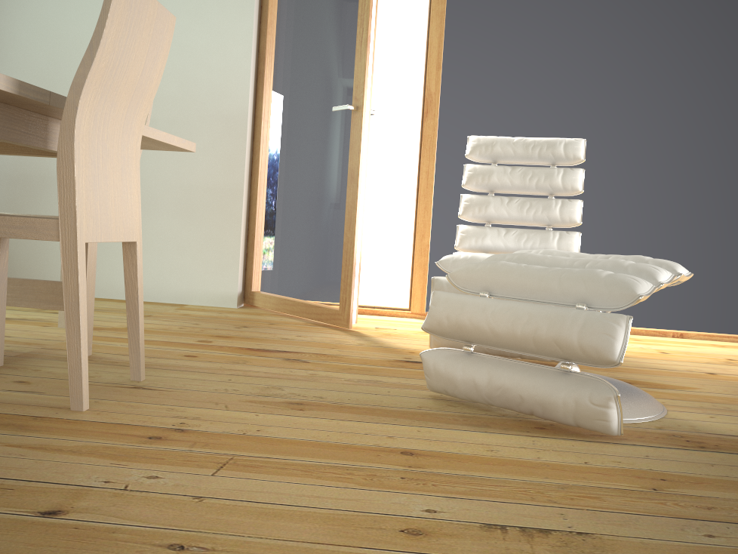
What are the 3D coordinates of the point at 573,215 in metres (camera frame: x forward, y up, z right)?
(3.04, 0.28, 0.93)

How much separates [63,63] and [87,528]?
10.8ft

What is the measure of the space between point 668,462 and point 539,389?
32cm

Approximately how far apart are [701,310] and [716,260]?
276 millimetres

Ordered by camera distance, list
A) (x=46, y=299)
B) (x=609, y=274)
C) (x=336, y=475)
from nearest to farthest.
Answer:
(x=336, y=475)
(x=609, y=274)
(x=46, y=299)

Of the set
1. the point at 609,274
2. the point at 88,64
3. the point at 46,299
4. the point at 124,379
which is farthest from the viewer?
the point at 46,299

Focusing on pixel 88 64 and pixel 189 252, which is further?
pixel 189 252

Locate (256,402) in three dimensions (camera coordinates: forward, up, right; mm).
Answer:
(1732, -322, -287)

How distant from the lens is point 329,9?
3.17m

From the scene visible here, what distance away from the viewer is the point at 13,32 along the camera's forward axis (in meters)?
3.63

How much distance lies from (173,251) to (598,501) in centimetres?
288

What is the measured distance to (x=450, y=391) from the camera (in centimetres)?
183

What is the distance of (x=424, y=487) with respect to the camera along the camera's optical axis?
123 cm

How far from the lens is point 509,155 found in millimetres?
3210

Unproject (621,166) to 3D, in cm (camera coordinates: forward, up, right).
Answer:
(354, 59, 135)

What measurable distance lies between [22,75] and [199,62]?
0.99 metres

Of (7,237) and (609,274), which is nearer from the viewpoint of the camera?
(7,237)

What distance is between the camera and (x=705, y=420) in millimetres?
1838

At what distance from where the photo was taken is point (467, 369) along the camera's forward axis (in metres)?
1.79

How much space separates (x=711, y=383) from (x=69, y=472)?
2108 millimetres

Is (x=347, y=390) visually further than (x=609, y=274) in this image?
Yes

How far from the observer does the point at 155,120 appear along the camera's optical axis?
359cm

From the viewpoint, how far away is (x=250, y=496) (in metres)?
1.14
